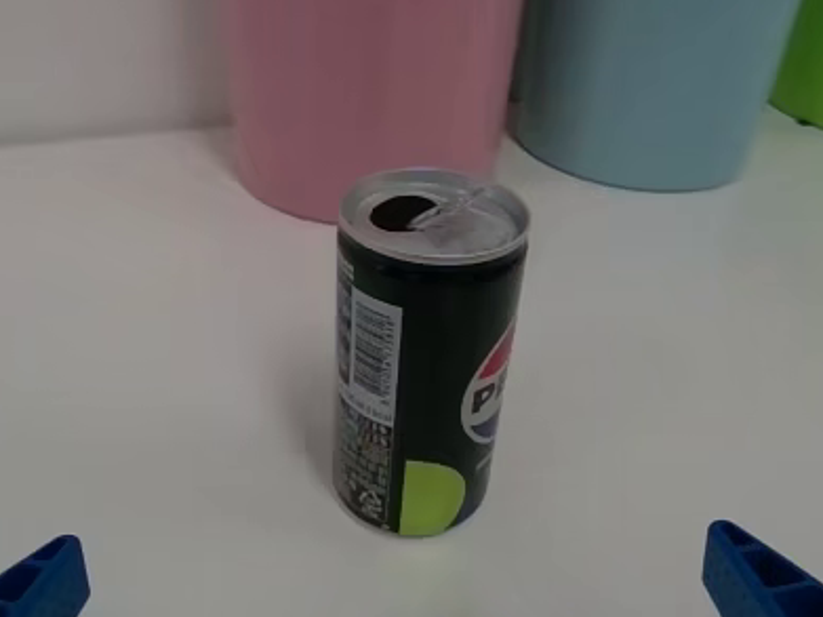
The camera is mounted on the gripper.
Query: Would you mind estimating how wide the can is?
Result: 2.0 inches.
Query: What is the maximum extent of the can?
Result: 4.5 inches.
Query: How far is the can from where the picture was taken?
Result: 8.6 inches.
